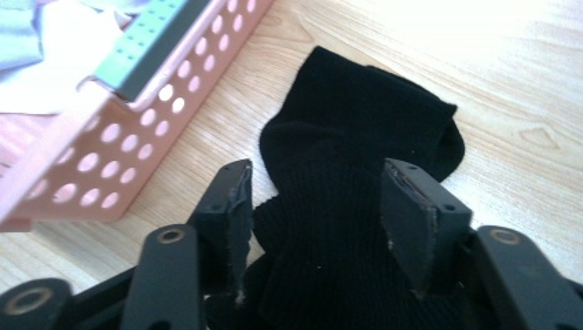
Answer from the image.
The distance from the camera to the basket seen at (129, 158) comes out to 0.148 m.
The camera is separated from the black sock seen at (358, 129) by 0.165 m.
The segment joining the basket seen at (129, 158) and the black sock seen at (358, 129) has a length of 0.120 m.
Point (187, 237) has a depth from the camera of 0.066 m.
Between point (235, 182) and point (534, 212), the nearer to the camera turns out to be point (235, 182).
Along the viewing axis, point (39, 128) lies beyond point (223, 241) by 0.115 m.
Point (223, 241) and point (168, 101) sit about 0.106 m from each other.
